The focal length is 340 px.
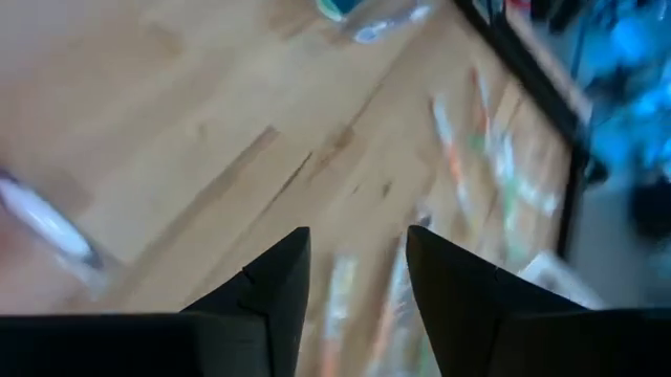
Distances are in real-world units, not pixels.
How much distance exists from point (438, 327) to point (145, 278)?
0.200 metres

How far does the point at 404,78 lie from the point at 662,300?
335.4 centimetres

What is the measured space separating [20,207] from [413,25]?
17.83 inches

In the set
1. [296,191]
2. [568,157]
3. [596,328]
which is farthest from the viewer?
[568,157]

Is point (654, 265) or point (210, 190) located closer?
point (210, 190)

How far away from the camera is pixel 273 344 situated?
0.063 meters

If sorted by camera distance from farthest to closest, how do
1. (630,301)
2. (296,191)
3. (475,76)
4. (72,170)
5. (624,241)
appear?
(624,241), (630,301), (475,76), (296,191), (72,170)

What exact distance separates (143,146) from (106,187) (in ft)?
0.122

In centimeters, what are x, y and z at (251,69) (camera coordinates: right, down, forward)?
(-7.4, -10.4, 30.3)

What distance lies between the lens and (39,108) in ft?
0.695

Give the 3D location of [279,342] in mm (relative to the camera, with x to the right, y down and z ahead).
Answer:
(-11, 31, 67)

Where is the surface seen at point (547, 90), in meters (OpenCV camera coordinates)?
(0.376, -0.167, 0.594)

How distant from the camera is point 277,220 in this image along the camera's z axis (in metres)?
0.277

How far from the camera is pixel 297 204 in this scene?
29.0cm

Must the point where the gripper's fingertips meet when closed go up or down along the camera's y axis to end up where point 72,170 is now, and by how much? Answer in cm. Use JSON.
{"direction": "up", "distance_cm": 2.8}

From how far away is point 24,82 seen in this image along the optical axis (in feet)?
0.694

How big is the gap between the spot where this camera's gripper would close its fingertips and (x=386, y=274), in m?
0.223

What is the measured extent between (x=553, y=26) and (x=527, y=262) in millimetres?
312

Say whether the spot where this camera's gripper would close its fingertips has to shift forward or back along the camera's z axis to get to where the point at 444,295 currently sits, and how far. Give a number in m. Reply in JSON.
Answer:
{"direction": "back", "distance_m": 0.029}

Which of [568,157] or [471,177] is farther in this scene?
[568,157]

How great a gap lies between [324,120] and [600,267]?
9.151ft

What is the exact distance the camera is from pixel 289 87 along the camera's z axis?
1.051 ft

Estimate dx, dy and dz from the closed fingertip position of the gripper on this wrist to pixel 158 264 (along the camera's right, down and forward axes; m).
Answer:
(-0.126, 0.033, 0.114)

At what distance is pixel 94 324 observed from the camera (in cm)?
3.5

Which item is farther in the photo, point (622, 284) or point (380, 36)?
point (622, 284)

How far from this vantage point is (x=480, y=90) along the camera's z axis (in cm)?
50.3

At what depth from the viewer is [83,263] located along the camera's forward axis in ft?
0.663
